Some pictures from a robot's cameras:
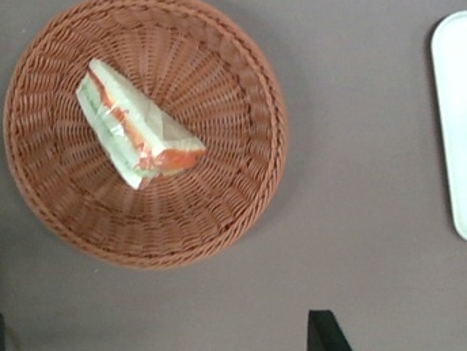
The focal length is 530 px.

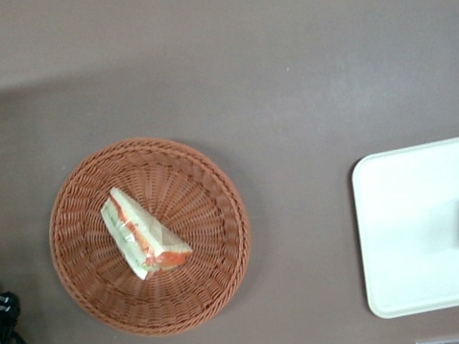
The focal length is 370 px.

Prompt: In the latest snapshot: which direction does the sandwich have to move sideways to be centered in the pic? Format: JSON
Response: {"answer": "right"}

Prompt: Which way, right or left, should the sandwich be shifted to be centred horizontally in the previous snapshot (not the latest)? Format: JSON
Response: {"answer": "right"}

